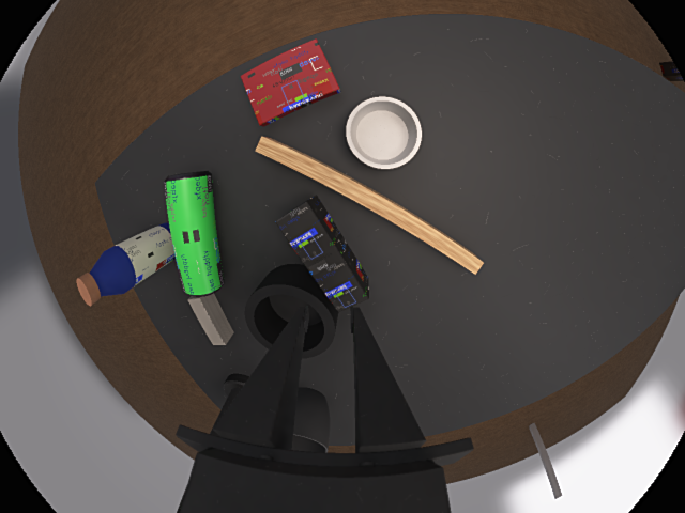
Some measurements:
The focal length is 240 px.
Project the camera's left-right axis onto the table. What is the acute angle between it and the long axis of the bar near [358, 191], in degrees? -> 28
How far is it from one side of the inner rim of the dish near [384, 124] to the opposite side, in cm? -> 5.7
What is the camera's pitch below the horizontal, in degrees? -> 67
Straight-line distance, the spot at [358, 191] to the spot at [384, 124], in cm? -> 7.0
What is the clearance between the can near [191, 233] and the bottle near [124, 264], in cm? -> 2.1
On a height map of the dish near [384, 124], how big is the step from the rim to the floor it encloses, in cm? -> 2.0
